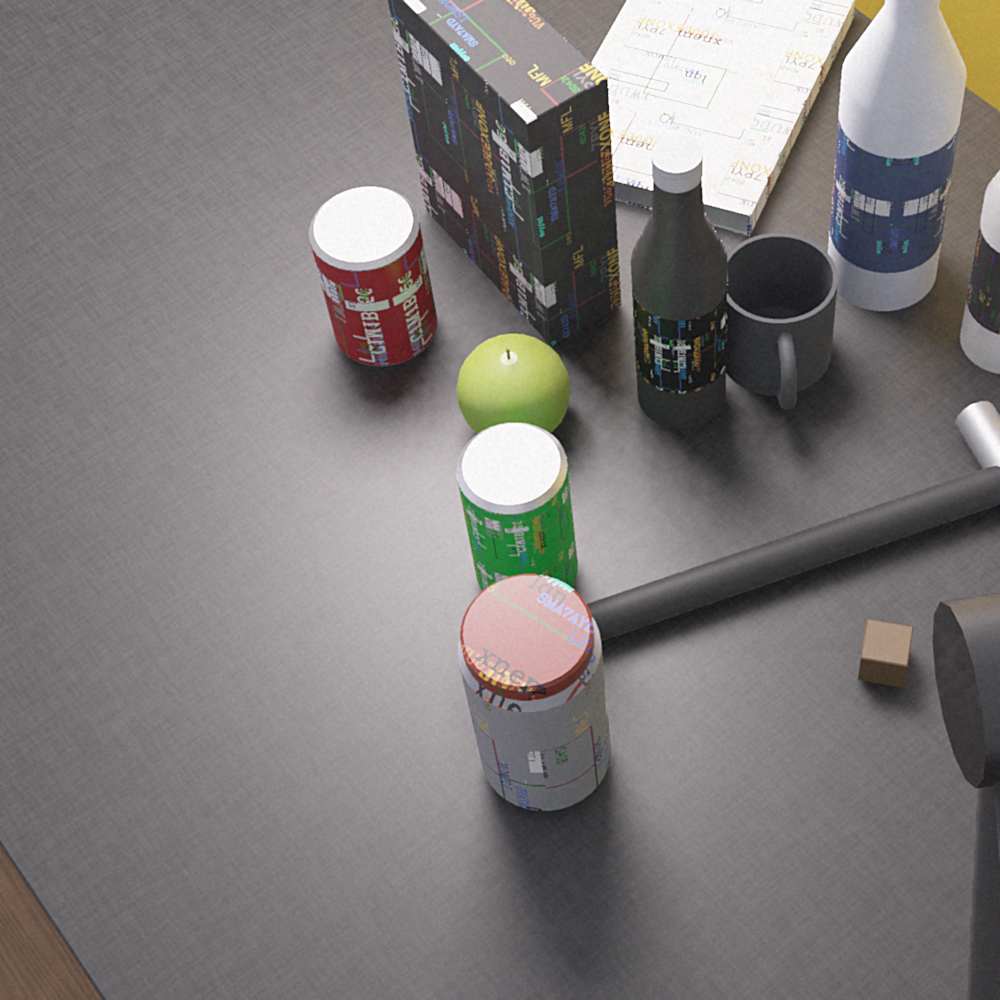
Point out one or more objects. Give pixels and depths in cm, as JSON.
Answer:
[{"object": "bottle", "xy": [679, 295], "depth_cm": 114.9}, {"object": "mug", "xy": [779, 292], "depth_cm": 129.5}]

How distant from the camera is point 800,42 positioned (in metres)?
1.426

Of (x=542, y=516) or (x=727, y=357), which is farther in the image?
(x=727, y=357)

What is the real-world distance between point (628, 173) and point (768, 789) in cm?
48.7

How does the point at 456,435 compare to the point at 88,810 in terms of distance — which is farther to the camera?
the point at 456,435

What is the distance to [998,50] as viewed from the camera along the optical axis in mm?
1688

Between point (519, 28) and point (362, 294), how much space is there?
0.202 meters

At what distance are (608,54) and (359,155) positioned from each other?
0.206 meters

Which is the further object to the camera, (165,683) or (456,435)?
(456,435)

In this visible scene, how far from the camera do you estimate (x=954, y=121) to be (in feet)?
3.849

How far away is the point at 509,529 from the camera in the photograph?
110.9 centimetres

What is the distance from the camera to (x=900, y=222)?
1228 mm

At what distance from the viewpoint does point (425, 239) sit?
138.0 cm

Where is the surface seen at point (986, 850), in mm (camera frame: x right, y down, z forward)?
(179, 129, 692)

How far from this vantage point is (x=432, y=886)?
109.7cm

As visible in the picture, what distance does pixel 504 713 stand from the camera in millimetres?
1013

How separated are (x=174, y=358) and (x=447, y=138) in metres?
0.253

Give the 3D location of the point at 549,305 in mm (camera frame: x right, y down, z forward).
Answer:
(34, -132, 1277)
